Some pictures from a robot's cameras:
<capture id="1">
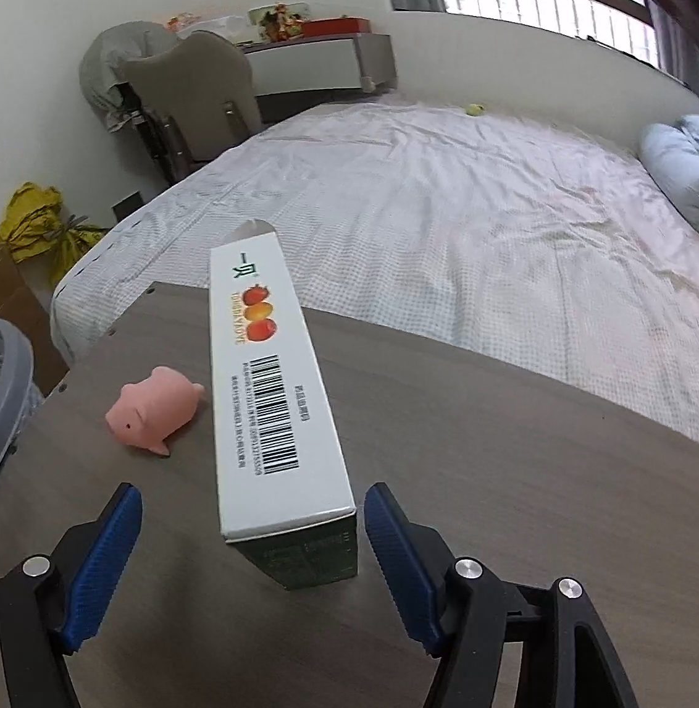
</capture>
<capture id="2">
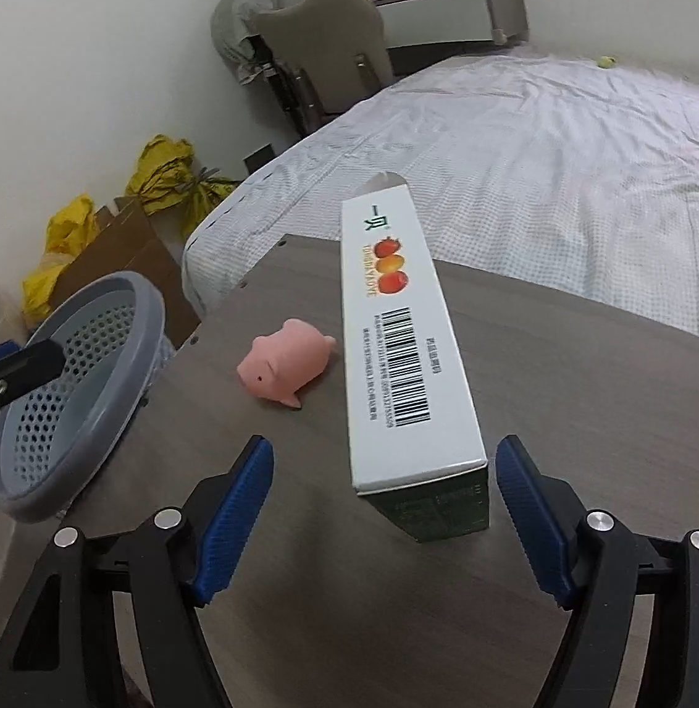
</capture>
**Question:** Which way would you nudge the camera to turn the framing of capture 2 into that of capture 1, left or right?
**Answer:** Right

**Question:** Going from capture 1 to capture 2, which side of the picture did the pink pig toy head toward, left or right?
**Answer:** Right

